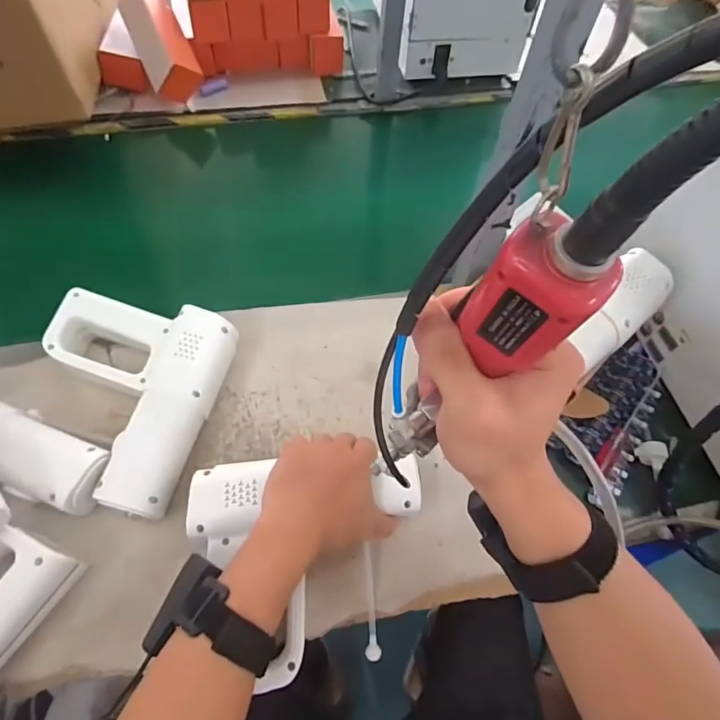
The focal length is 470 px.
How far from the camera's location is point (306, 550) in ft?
1.21

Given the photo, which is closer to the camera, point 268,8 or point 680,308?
point 680,308

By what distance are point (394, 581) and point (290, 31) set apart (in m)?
0.86

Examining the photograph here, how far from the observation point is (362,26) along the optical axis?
979mm

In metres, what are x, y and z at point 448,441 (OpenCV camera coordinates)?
(0.043, 0.040, 0.230)

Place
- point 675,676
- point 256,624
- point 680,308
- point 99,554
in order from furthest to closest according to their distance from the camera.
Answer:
1. point 680,308
2. point 99,554
3. point 256,624
4. point 675,676

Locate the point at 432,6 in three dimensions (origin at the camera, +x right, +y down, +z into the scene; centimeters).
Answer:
(14.2, -69.3, 92.1)

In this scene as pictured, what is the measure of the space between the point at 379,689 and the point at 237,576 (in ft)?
2.94

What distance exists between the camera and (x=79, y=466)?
43.6 cm

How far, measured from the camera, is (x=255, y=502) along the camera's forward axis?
0.42 metres

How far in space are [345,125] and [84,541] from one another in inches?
33.02

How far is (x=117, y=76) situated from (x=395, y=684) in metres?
1.30

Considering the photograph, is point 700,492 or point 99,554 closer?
point 99,554

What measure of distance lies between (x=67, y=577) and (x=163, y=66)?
719mm

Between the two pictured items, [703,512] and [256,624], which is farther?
[703,512]

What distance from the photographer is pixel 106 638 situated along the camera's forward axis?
16.38 inches

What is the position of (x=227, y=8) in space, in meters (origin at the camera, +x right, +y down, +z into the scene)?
(-0.212, -0.564, 0.754)

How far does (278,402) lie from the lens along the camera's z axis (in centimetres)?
53.2

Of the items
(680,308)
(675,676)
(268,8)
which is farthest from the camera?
(268,8)

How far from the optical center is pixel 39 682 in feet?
1.29

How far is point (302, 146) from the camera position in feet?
3.09

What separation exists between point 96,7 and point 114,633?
36.83 inches

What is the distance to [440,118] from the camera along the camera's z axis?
3.062 ft
